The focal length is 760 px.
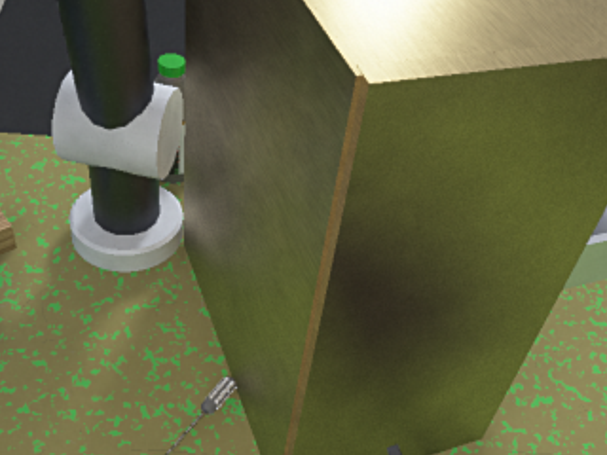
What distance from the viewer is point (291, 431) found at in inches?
24.29

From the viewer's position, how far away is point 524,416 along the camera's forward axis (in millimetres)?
786

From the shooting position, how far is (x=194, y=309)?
839mm

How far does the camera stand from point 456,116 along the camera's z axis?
1.358 feet

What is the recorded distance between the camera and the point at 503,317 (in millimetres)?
596

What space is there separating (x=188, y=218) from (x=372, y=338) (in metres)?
0.364

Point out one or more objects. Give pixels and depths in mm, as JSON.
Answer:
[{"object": "screwdriver", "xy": [207, 408], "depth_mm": 738}]

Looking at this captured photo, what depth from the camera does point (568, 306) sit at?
35.66 inches

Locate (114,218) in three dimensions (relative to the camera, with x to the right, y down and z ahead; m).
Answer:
(-0.204, -0.009, 0.841)

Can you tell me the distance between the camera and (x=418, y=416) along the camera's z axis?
2.187ft

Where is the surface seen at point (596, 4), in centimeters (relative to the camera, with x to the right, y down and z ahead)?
(18.5, -14.0, 47.2)

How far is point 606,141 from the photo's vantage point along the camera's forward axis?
18.89 inches
